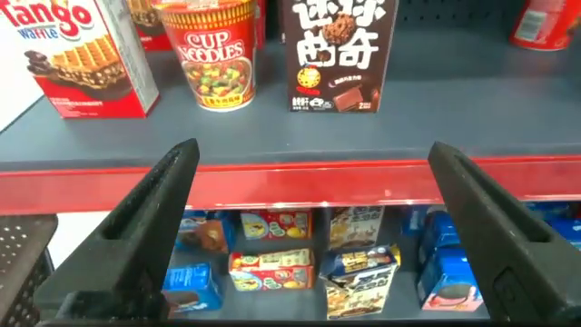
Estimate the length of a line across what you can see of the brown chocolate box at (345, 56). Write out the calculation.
True size ≈ 8.6 cm
Edges: (286, 56), (388, 56)
Size in pixels = 388 - 286 = 102 px
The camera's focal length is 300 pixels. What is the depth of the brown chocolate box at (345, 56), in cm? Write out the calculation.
Distance from the camera = focal length * true size / size in pixels = 300 * 8.6 / 102 = 25.3 cm
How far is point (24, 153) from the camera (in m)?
0.258
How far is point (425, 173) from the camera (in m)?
0.242
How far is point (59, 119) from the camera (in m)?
0.297
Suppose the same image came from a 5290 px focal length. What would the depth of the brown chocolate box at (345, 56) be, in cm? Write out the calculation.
Distance from the camera = focal length * true size / size in pixels = 5290 * 8.6 / 102 = 446.0 cm
